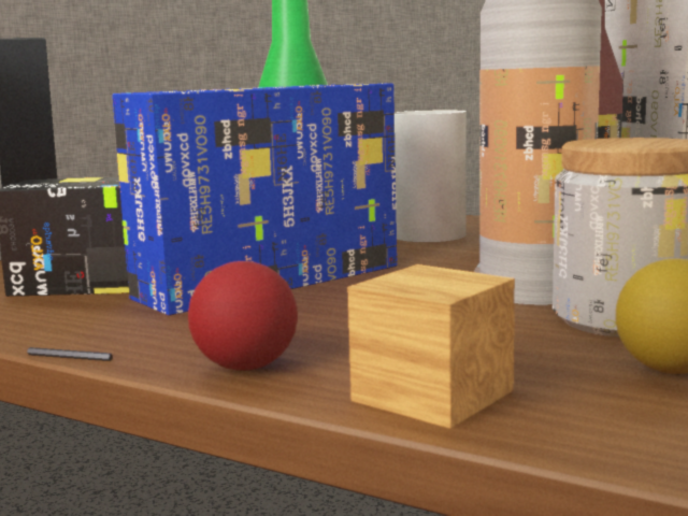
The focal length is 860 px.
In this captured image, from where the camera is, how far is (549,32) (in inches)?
20.54

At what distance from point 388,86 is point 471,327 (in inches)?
12.44

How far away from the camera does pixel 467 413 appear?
37.9cm

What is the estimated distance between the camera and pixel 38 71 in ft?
2.731

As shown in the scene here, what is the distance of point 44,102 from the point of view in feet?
2.768

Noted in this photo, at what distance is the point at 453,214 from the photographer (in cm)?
77.3

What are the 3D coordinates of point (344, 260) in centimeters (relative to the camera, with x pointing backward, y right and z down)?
(-64.4, 0.0, 0.2)

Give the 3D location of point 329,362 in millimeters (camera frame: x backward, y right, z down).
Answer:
(-458, -8, 56)

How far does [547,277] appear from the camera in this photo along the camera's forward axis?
0.554 m

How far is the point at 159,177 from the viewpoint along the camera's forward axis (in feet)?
1.769

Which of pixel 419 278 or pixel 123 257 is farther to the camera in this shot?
pixel 123 257

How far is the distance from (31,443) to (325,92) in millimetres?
2105

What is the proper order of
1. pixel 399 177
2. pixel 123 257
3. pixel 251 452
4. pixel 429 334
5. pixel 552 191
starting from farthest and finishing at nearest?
1. pixel 399 177
2. pixel 123 257
3. pixel 552 191
4. pixel 251 452
5. pixel 429 334

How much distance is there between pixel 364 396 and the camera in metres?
0.398

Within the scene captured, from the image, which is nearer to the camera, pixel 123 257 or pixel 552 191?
pixel 552 191

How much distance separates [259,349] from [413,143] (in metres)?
0.376

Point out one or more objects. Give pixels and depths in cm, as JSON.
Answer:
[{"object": "ball", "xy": [242, 315], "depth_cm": 42.0}, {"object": "mug", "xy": [430, 175], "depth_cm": 76.0}, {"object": "jar", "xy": [625, 219], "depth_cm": 46.5}]

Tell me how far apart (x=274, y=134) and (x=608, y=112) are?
24.5 cm
